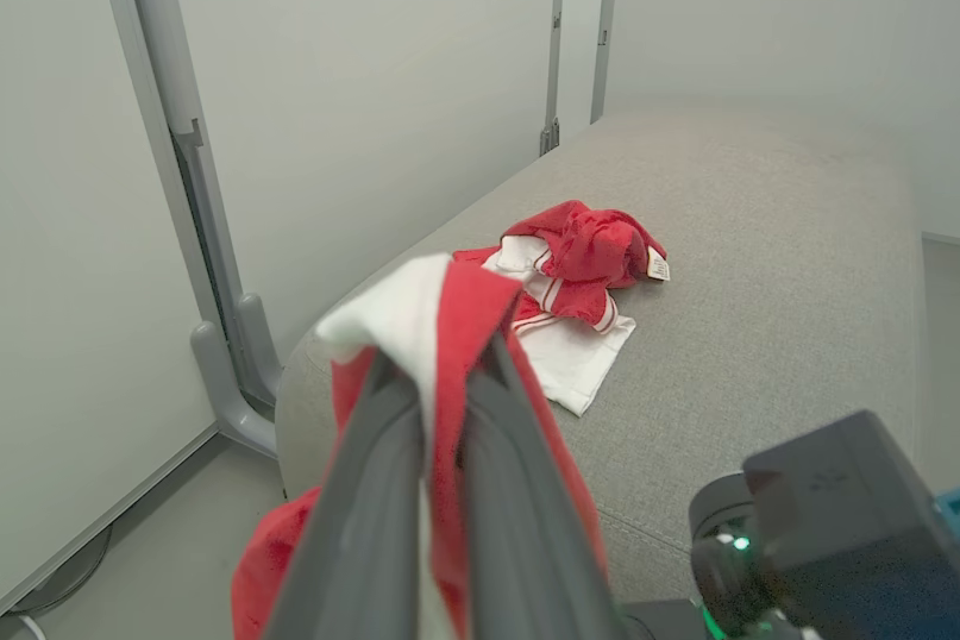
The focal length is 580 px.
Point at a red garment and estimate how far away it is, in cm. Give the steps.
Position in the image: (595, 263)
Edges: (577, 316), (588, 209)
Span in pixels = √((588 − 577)² + (316 − 209)²) = 108 px
Real span ≈ 9.2 cm
Depth = focal length × real span / span in pixels = 580 × 9.2 / 108 = 49.4 cm
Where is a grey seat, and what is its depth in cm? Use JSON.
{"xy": [775, 344], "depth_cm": 50.4}
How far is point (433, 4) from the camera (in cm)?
103.8
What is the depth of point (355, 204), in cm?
99.3
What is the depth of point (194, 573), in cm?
72.2
